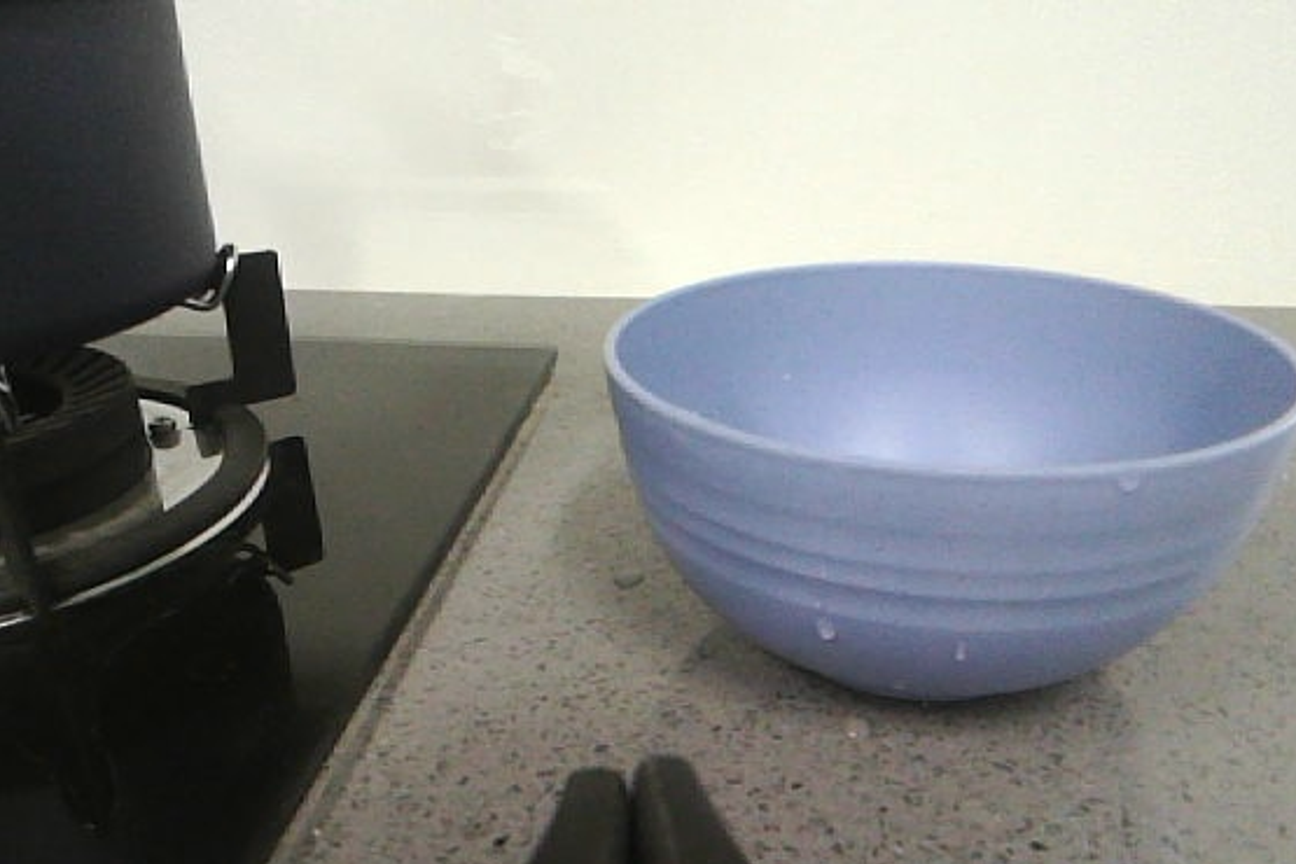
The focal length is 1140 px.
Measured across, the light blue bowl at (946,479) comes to 0.120 meters.
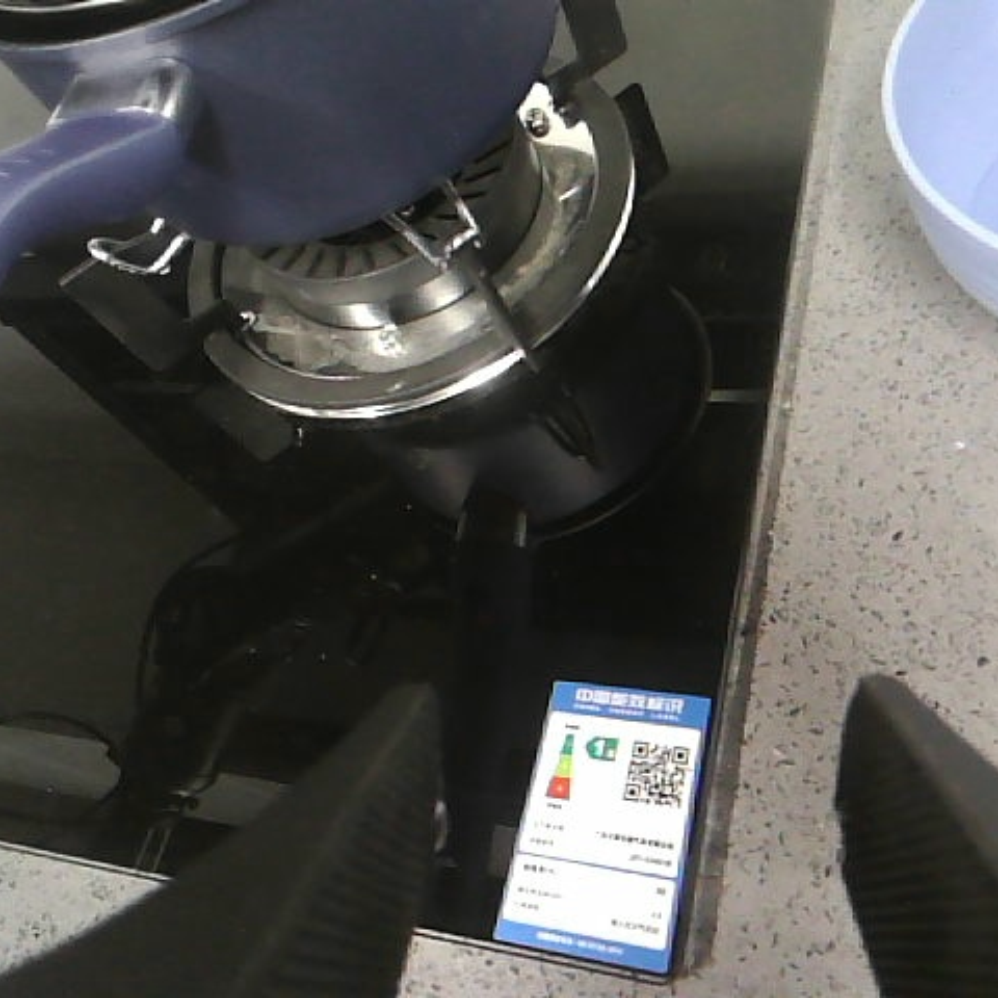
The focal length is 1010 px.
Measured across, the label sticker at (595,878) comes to 0.045 meters.
